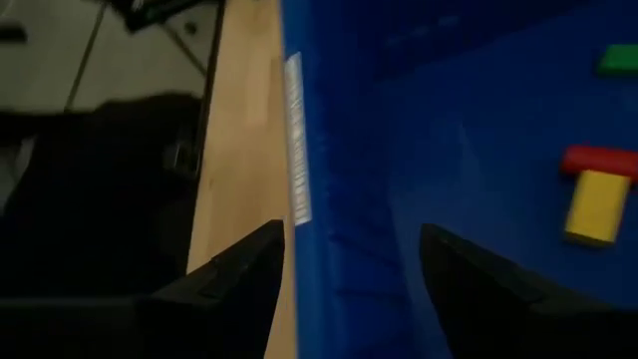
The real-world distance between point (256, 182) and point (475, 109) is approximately 298 mm.
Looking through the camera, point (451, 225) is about 339 mm away.
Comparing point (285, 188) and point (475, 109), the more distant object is point (285, 188).
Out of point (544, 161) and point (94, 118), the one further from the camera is point (94, 118).
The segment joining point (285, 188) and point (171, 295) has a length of 378 mm.
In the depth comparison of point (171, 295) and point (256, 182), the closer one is point (171, 295).
